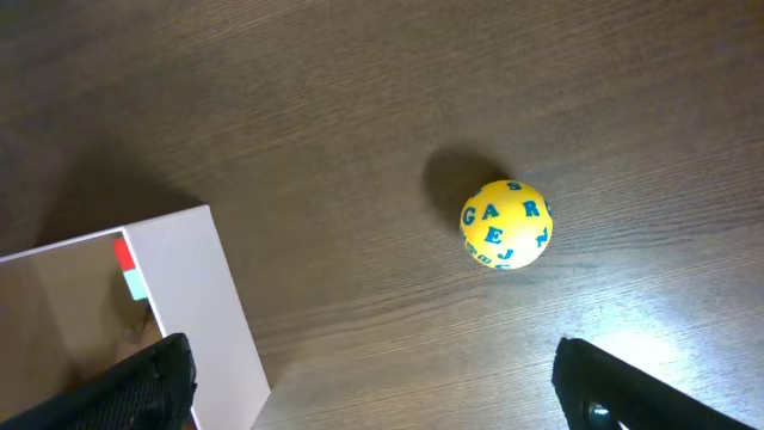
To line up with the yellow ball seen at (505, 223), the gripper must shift right.
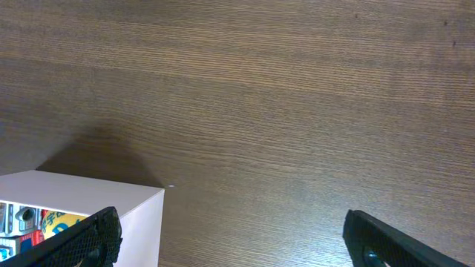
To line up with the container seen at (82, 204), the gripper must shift left.
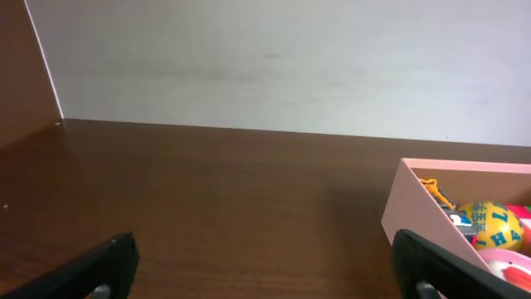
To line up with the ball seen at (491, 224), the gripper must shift right.
